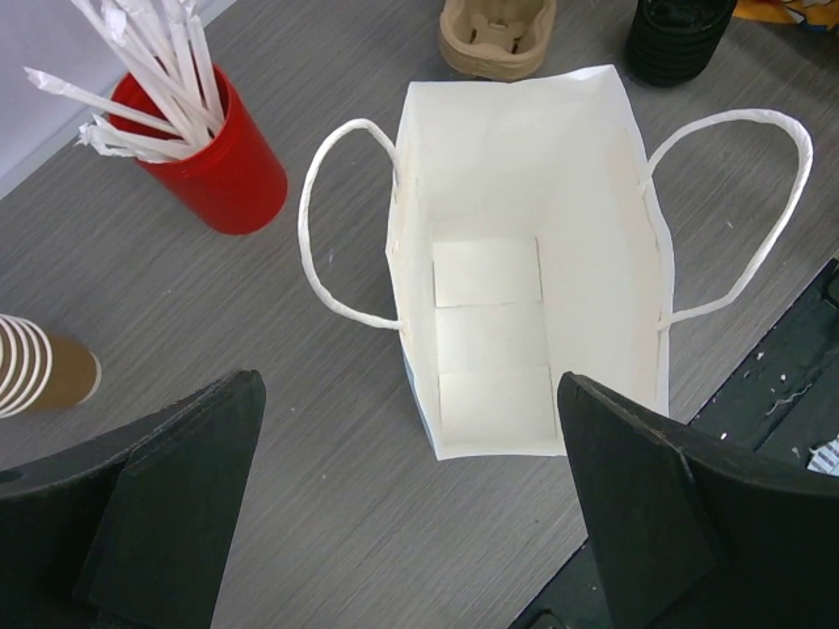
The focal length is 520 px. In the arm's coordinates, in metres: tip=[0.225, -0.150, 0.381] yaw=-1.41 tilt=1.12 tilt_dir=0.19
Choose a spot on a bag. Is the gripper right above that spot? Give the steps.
Bag: pixel (531, 261)
Spot straight below the gripper: (436, 426)
Offset right in the picture ≈ 0.100 m
Offset up in the picture ≈ 0.167 m
Picture right, in the arm's axes = (cos(yaw), sin(yaw)) = (cos(-1.41), sin(-1.41)) = (0.160, -0.987)
Picture up, in the arm's axes = (-sin(yaw), cos(yaw)) = (0.987, 0.160)
Move = offset right × picture right + offset up × picture up = 0.100 × (0.160, -0.987) + 0.167 × (0.987, 0.160) = (0.181, -0.072) m
Target = tip + move = (0.225, -0.150) + (0.181, -0.072) = (0.406, -0.222) m
Distance to move = √(0.181² + (-0.072)²) = 0.195 m
Lined up (within 0.02 m)? 0.195 ≥ 0.02, so no
